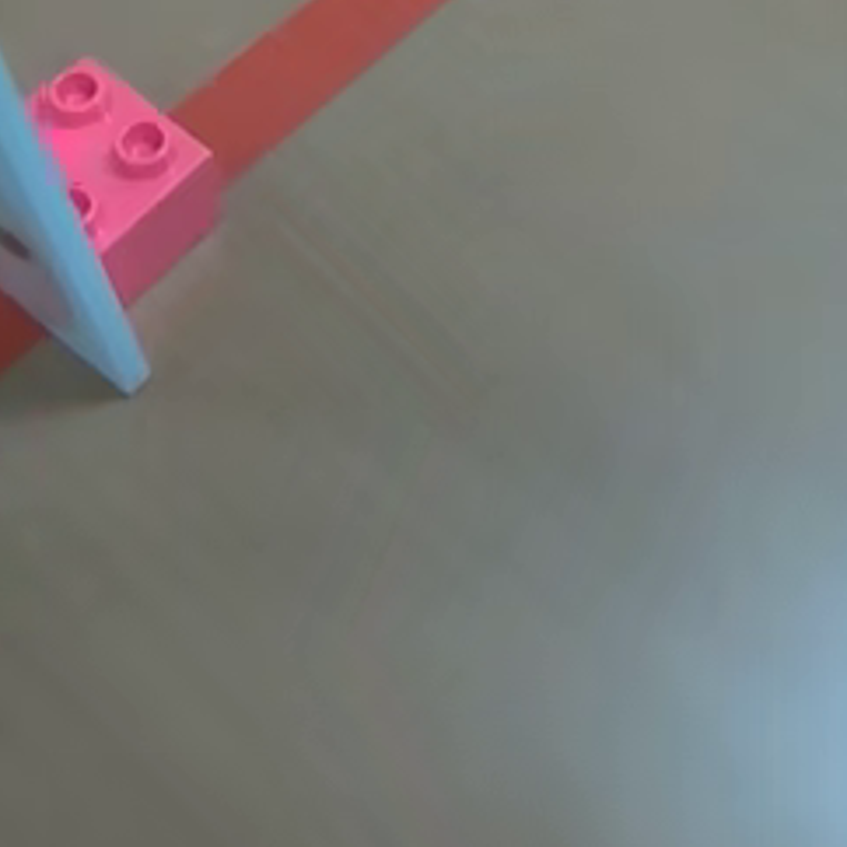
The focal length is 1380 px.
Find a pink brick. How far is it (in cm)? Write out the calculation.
Position in the image: (138, 176)
Opposite edges: (82, 60), (181, 258)
Apparent span = sqrt((181 - 82)**2 + (258 - 60)**2) = 221 px
Physical span ~ 3.7 cm
Distance from the camera = focal length * physical span / apparent span = 1380 * 3.7 / 221 = 23.1 cm
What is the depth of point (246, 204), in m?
0.250
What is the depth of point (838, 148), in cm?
25.8
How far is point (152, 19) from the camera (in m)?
0.267
